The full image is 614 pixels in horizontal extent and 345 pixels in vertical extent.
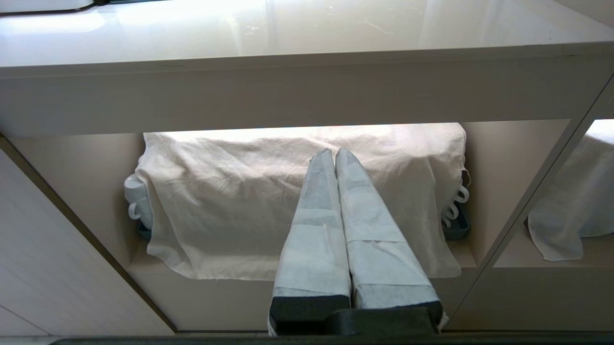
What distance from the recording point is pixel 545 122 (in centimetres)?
48.3

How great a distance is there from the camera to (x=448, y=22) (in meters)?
0.415

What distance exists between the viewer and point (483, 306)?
855mm

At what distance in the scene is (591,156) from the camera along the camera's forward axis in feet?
2.120

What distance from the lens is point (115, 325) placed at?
0.966 meters

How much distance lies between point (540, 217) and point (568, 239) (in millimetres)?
69

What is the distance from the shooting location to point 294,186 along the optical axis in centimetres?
68.8

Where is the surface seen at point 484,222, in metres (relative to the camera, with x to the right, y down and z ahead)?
(0.389, 0.100, 0.681)

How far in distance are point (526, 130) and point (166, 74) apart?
570 mm

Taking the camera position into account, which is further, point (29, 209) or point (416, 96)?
point (29, 209)

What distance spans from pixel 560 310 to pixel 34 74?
1.251 metres

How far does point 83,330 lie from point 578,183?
1437mm

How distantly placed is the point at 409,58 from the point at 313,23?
0.501 feet

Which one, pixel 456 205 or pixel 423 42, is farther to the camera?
pixel 456 205

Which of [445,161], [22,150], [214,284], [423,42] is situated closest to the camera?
[423,42]

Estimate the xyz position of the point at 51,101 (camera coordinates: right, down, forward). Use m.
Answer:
(-0.348, -0.103, 0.421)

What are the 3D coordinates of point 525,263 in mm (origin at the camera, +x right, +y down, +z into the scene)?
(503, 200, 716)

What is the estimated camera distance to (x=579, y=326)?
93.3cm

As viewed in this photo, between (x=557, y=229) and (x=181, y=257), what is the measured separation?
0.887 meters

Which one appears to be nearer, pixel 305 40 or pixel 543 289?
pixel 305 40

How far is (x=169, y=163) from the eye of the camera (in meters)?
0.730

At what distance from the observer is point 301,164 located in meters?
0.701

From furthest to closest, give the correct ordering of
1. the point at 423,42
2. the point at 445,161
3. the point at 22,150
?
the point at 445,161 → the point at 22,150 → the point at 423,42
